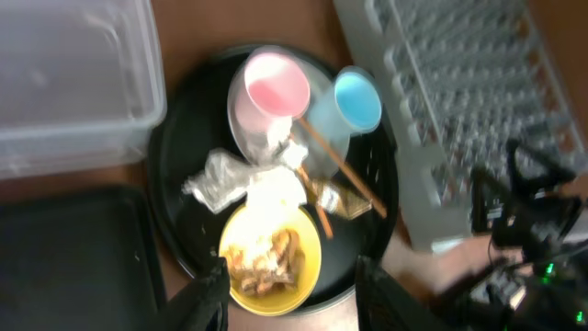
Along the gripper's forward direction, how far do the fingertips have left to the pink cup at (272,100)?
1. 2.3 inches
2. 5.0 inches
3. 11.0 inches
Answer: 3.
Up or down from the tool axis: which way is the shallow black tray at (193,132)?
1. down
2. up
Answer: 1.
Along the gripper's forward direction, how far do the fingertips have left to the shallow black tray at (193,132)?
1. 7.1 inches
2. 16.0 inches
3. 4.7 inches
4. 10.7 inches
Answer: 4.
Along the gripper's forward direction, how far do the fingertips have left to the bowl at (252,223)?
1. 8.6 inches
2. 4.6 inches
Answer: 1.
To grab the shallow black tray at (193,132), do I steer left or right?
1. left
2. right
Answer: 1.
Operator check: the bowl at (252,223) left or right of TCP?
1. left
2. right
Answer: 1.
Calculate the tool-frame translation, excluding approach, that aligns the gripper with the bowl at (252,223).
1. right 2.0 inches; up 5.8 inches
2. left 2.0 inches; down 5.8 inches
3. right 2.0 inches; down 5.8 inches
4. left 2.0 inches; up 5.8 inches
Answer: 2.
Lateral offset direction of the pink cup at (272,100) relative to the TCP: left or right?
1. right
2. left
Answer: 2.
